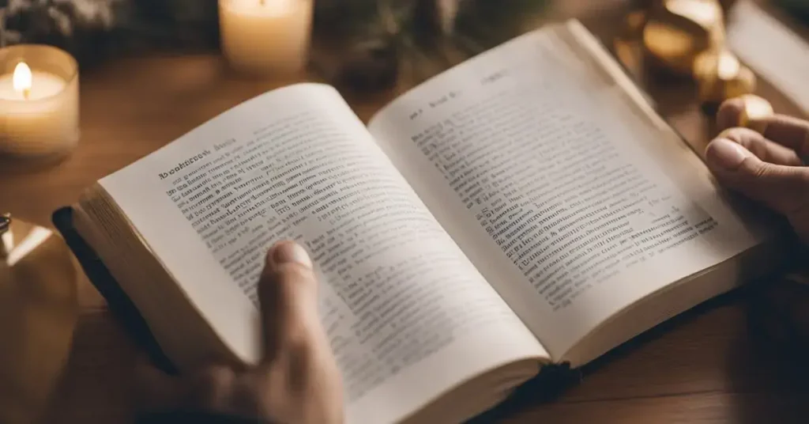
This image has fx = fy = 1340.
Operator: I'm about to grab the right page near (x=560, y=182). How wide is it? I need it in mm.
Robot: 117 mm
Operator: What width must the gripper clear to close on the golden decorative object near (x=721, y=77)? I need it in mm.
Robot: 35 mm
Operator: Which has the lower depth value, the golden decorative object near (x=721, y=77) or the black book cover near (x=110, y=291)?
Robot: the black book cover
